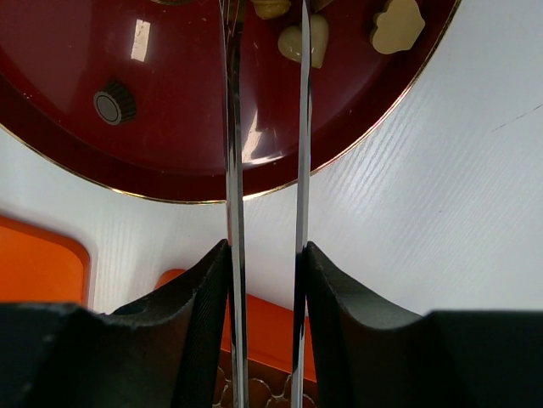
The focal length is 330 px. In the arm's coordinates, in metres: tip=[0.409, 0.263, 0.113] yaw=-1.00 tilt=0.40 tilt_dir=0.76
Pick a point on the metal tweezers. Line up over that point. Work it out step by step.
Metal tweezers: pixel (304, 159)
Where the gripper would land: (277, 181)
Gap right in the picture: about 0.016 m
Gap up in the picture: about 0.014 m
Picture right, in the arm's axes = (cos(yaw), sin(yaw)) = (cos(-1.00), sin(-1.00)) = (0.540, -0.841)
Picture up, in the arm's axes = (-sin(yaw), cos(yaw)) = (0.841, 0.540)
Move = gap right * picture right + gap up * picture up = 0.016 * (0.540, -0.841) + 0.014 * (0.841, 0.540) = (0.020, -0.006) m
New position = tip + move = (0.409, 0.263) + (0.020, -0.006) = (0.429, 0.257) m
Distance to move = sqrt(0.020^2 + (-0.006)^2) = 0.021 m
Lined up before moving (within 0.02 m)? 0.021 >= 0.02, so no
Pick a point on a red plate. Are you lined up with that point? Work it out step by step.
Red plate: pixel (63, 48)
Where the gripper would land: (277, 181)
Gap right in the picture: about -0.133 m
Gap up in the picture: about 0.076 m
Picture right, in the arm's axes = (cos(yaw), sin(yaw)) = (cos(-1.00), sin(-1.00)) = (0.540, -0.841)
Picture up, in the arm's axes = (-sin(yaw), cos(yaw)) = (0.841, 0.540)
Move = gap right * picture right + gap up * picture up = -0.133 * (0.540, -0.841) + 0.076 * (0.841, 0.540) = (-0.008, 0.153) m
New position = tip + move = (0.409, 0.263) + (-0.008, 0.153) = (0.401, 0.416) m
Distance to move = sqrt((-0.008)^2 + 0.153^2) = 0.153 m
Lined up (within 0.02 m)? 0.153 >= 0.02, so no
